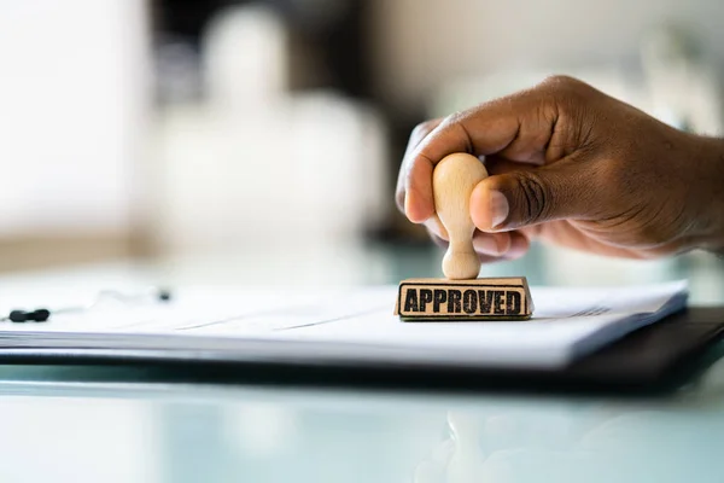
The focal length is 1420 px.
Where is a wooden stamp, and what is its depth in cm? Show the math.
Position in the image: (461, 260)
Edges: (451, 155), (466, 319)
Size in pixels = sqrt((466 - 451)**2 + (319 - 155)**2) = 165 px
Physical size ~ 6.8 cm
Distance = focal length * physical size / size in pixels = 1420 * 6.8 / 165 = 58.5 cm
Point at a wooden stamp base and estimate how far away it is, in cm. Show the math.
Position in the image: (463, 300)
Edges: (397, 301), (531, 298)
Size in pixels = sqrt((531 - 397)**2 + (301 - 298)**2) = 134 px
Physical size ~ 5.5 cm
Distance = focal length * physical size / size in pixels = 1420 * 5.5 / 134 = 58.3 cm
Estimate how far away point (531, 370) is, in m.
0.483
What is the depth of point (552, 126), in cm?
66.9
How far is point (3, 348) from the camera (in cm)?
56.3
